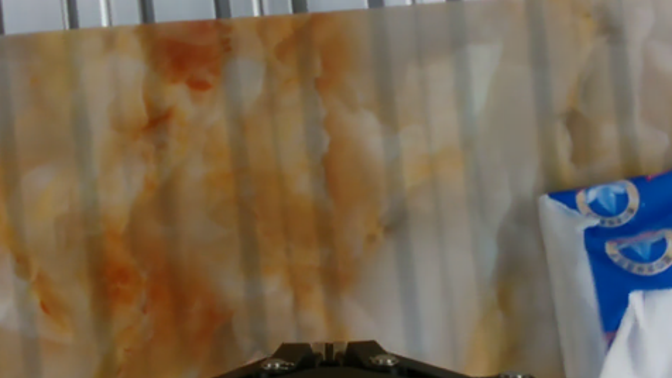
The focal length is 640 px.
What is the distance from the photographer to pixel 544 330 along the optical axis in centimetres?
33.3

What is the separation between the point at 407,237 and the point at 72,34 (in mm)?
206

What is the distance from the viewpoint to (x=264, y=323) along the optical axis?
335mm

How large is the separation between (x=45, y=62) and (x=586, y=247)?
0.939 ft

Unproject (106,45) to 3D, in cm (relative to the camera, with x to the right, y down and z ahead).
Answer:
(-12.1, -7.5, 33.6)

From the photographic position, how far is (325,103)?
33.5 cm

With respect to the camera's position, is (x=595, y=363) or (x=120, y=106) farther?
(x=120, y=106)

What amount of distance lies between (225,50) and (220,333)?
14.9cm

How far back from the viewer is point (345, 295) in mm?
335

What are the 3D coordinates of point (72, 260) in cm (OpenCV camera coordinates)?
(-13.9, 3.8, 33.7)

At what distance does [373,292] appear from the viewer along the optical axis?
33.5 centimetres

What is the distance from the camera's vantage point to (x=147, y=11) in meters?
0.338

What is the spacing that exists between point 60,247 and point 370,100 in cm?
18.1

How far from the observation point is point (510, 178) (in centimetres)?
33.3

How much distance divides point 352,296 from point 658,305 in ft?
0.471

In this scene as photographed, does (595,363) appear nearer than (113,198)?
Yes

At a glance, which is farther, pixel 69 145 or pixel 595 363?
pixel 69 145

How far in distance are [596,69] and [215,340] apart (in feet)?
0.800

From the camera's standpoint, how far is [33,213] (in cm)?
33.7

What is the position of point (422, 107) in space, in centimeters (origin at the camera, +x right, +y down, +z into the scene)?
(4.5, -4.2, 33.4)

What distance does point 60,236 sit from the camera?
33.7 cm
